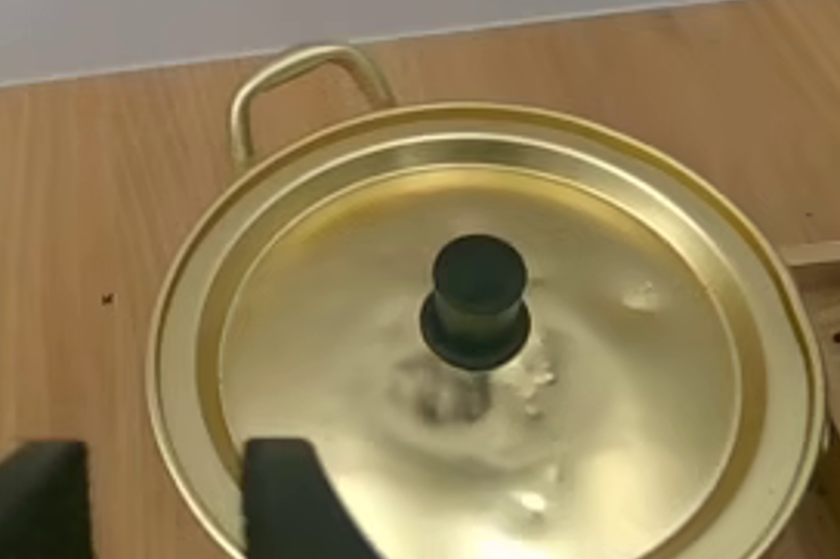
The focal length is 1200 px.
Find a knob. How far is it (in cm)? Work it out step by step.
Position in the image: (477, 298)
Endpoints: (475, 236), (475, 372)
Size in the image = 372 - 236 = 136 px
Actual size ≈ 3.5 cm
Depth = focal length * actual size / size in the image = 1200 * 3.5 / 136 = 30.9 cm
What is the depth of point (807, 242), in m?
0.42
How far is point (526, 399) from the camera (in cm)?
29.7
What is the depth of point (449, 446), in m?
0.29
